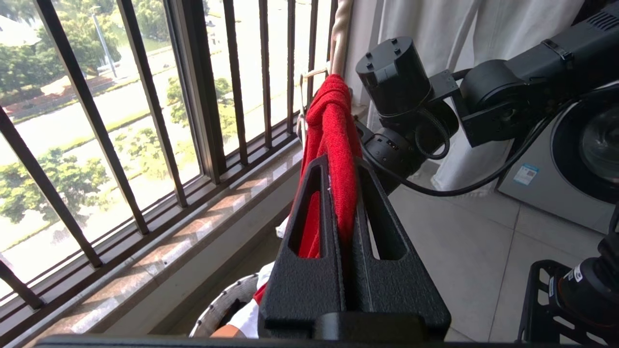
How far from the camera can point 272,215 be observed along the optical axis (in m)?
1.29

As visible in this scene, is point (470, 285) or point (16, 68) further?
point (470, 285)

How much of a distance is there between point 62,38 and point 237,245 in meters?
0.79

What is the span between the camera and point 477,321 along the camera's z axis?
1080mm

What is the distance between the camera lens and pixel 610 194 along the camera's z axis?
1.30 m

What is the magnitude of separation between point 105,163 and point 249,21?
556 millimetres

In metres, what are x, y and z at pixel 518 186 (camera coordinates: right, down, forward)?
(0.996, 0.049, 1.485)

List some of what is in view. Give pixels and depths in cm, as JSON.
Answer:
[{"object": "washing machine", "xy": [580, 159], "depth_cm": 130.2}]

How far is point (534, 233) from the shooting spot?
55.63 inches

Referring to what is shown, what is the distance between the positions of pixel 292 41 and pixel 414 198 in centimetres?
94.0

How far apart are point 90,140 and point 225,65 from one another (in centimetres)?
41.1

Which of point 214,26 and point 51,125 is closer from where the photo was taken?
point 51,125

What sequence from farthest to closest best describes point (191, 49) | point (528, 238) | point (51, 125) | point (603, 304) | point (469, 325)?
1. point (528, 238)
2. point (469, 325)
3. point (191, 49)
4. point (51, 125)
5. point (603, 304)

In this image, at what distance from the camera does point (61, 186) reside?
0.67m

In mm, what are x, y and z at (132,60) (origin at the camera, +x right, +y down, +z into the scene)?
(-390, -258, 698)

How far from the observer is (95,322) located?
74.2cm

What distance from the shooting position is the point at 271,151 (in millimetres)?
1205

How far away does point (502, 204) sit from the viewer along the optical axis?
5.083 ft
